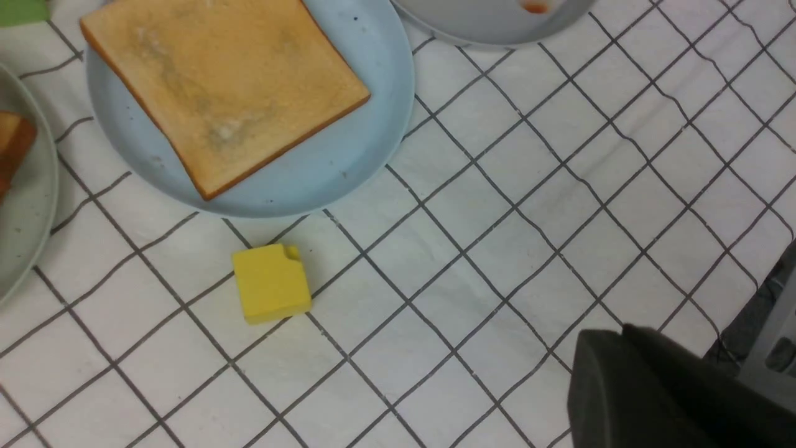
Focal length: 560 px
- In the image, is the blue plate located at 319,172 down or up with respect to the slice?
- down
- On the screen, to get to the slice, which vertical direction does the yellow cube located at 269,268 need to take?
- up
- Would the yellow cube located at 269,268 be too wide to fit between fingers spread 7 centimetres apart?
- nope
